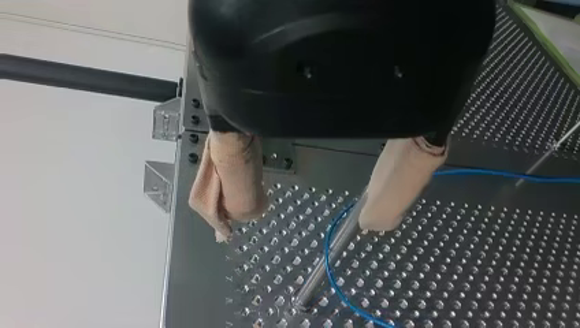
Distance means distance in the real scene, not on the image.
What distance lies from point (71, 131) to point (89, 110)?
0.381 feet

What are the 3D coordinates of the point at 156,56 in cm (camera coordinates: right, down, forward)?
(-54.1, -47.1, 163.3)

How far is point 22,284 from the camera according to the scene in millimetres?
961

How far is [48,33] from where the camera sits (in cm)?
152.8

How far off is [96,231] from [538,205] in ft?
3.340

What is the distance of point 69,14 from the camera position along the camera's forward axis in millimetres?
1541

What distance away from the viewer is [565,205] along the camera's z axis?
57.5 centimetres

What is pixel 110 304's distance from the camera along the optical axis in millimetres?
993

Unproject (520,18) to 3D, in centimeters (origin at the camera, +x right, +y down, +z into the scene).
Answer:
(57.6, -40.5, 106.3)

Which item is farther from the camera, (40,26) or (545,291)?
(40,26)

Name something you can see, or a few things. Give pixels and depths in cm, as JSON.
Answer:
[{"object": "post", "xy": [335, 246], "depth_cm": 29.3}]

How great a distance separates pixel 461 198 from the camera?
1.707 ft

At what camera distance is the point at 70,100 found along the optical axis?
137.9 centimetres

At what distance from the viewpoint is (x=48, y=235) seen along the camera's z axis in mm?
1060

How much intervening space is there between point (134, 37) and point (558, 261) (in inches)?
64.17

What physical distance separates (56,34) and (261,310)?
1597 millimetres

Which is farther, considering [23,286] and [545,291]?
[23,286]

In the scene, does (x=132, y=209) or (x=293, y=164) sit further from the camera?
(x=132, y=209)
